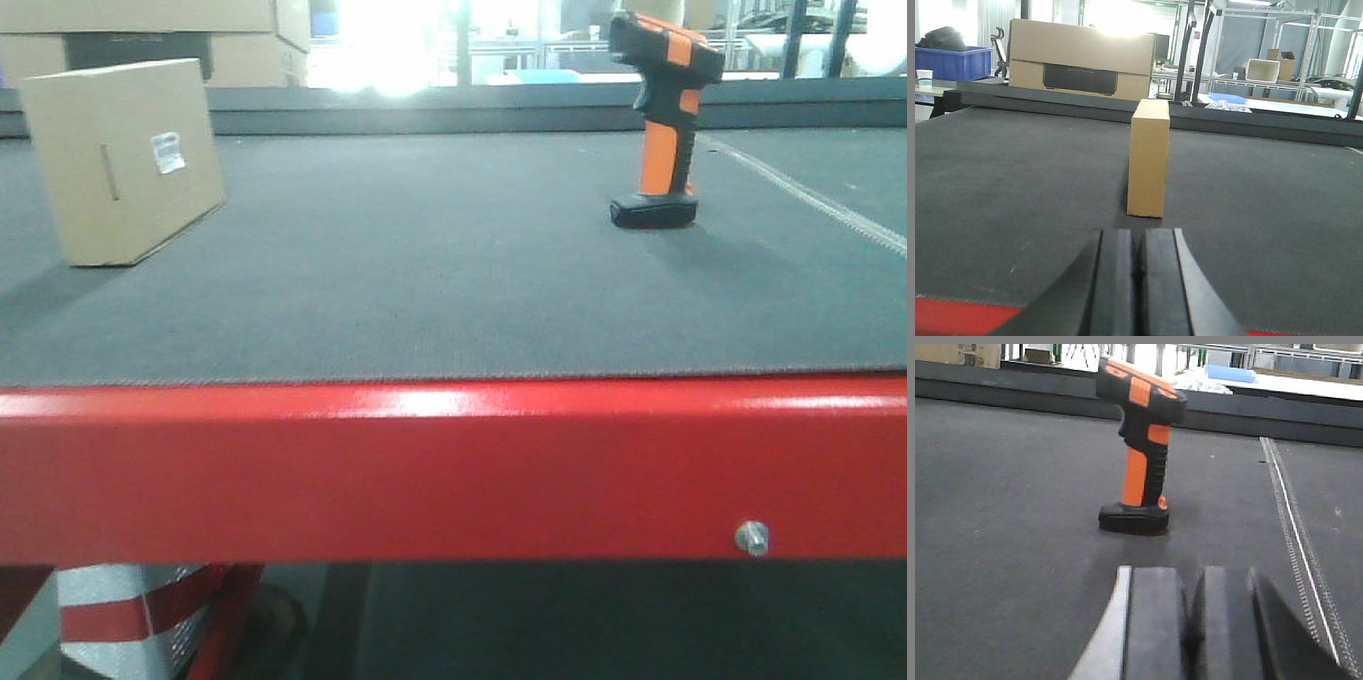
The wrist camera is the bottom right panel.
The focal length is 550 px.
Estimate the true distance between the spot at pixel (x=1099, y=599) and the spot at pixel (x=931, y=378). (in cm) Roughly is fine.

I'd say 87 centimetres.

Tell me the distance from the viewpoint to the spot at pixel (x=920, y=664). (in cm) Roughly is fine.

It's 38 centimetres away.

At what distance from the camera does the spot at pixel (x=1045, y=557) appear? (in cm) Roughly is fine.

53 centimetres, roughly.

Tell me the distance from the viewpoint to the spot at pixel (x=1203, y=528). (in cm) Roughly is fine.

The depth is 63 centimetres.

